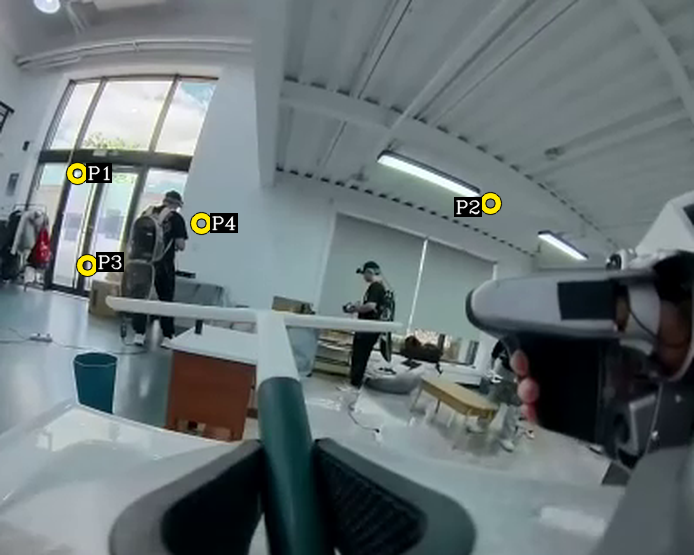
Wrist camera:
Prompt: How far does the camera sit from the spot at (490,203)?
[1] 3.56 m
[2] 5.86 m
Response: [1]

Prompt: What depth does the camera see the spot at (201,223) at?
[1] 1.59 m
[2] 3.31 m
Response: [2]

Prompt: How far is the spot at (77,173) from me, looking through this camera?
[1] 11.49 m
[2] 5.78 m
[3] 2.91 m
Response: [3]

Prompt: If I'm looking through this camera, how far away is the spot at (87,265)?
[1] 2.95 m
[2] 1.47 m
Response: [1]

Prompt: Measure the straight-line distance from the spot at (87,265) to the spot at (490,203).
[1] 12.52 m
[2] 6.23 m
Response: [2]

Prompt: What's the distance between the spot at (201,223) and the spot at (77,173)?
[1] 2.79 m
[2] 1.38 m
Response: [1]

